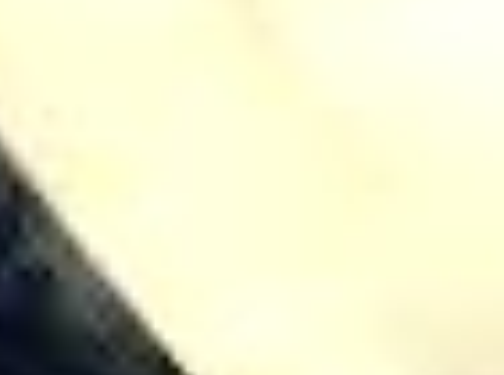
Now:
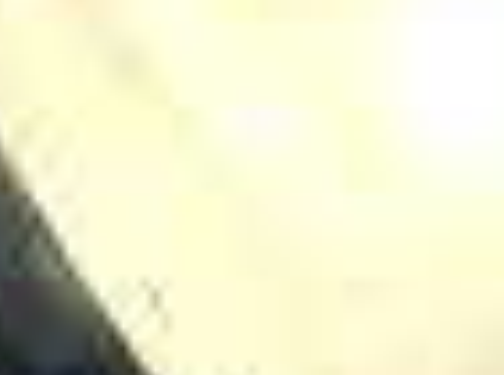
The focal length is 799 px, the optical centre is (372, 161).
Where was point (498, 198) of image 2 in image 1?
out of view
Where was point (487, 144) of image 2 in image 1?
out of view
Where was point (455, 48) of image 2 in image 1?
out of view
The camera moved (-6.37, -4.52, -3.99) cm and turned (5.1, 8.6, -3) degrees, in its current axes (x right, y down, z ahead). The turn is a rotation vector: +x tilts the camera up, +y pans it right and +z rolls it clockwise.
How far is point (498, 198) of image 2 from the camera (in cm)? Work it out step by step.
Same point in image 1: out of view, so can't triangulate
Estimated depth: about 18.9 cm
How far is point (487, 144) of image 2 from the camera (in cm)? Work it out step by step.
Same point in image 1: out of view, so can't triangulate
Estimated depth: about 18.3 cm
